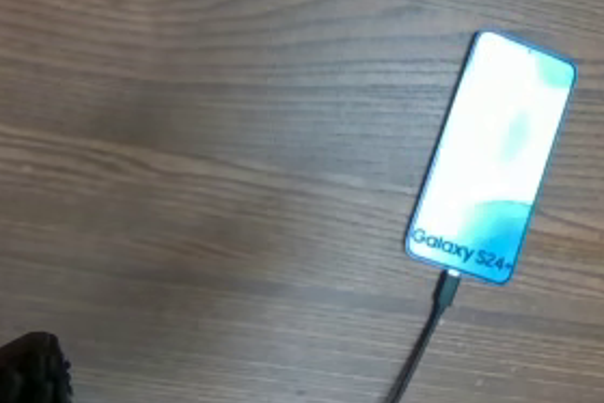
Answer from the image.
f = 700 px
Question: need width of the phone
Answer: 3 inches

Question: Could you tell me how long the phone is in the real world?
A) 11 inches
B) 39 inches
C) 21 inches
D) 6 inches
Answer: D

Question: Give me the depth of the phone.
A) 18 inches
B) 10 inches
Answer: A

